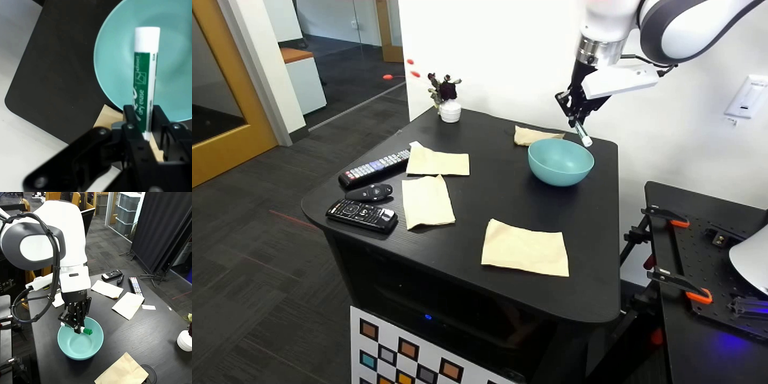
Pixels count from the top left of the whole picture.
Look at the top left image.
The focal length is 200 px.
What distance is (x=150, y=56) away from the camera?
136mm

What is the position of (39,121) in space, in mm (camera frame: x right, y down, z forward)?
(-120, 55, 421)

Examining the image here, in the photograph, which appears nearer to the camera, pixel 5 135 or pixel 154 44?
pixel 154 44

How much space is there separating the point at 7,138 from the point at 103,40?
417 millimetres

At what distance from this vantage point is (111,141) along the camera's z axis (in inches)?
4.68

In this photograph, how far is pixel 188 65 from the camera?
27.5cm

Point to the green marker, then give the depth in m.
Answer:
[145, 80], 0.142 m

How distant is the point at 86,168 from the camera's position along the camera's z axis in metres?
0.103

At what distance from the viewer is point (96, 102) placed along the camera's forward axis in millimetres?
361

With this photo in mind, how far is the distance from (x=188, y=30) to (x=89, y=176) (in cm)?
23.3

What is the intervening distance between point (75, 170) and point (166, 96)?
221mm

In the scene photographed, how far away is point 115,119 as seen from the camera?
0.362 meters

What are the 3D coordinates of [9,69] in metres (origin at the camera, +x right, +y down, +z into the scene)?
(-0.243, -0.076, 0.568)

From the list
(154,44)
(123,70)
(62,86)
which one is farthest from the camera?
(62,86)

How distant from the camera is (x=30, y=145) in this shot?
0.530 meters

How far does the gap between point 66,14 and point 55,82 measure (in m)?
0.121

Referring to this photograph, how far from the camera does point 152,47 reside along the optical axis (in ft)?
0.439

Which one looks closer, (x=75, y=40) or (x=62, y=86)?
(x=75, y=40)
